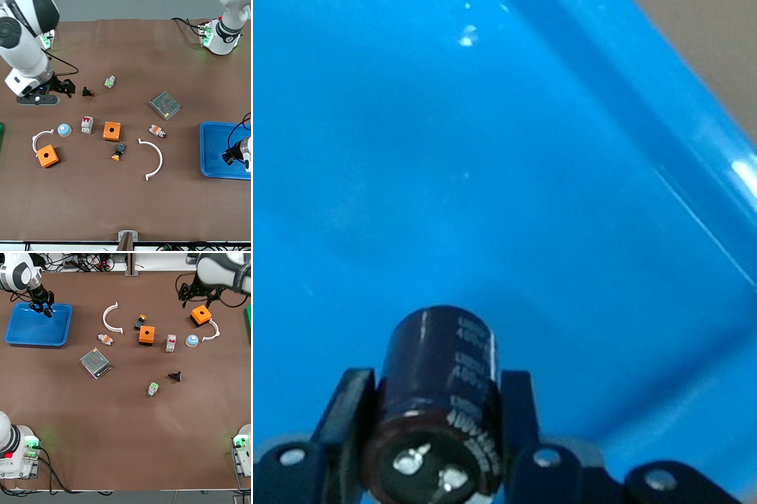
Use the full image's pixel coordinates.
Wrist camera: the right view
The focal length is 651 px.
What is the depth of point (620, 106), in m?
0.198
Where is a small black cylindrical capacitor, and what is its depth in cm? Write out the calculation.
Location: (431, 412)
Opposite edges: (380, 403), (500, 427)
Size in pixels = √((500 − 380)² + (427 − 403)²) = 122 px
Actual size ≈ 2.6 cm
Depth = focal length × actual size / size in pixels = 651 × 2.6 / 122 = 13.9 cm
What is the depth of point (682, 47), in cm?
20.1
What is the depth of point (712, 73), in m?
0.203
